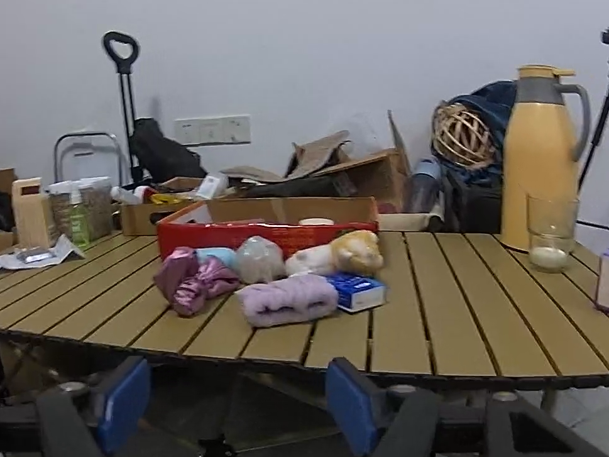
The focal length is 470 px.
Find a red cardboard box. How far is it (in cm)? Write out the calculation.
Position in the image: (200, 226)
Endpoints: (157, 231), (377, 225)
Apparent size = √((377 − 157)² + (231 − 225)²) = 220 px
True size ≈ 31.9 cm
Depth = focal length × true size / apparent size = 470 × 31.9 / 220 = 68.2 cm
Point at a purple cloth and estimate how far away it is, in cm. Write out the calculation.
Position in the image: (305, 297)
Endpoints: (243, 311), (335, 290)
Apparent size = √((335 − 243)² + (311 − 290)²) = 94 px
True size ≈ 10.1 cm
Depth = focal length × true size / apparent size = 470 × 10.1 / 94 = 50.5 cm
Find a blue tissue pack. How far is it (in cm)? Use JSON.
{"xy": [357, 291], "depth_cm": 50.0}
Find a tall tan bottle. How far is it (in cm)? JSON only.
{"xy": [543, 149], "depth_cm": 60.7}
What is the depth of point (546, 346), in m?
0.379
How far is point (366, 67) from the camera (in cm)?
129.8
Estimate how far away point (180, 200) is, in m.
0.944
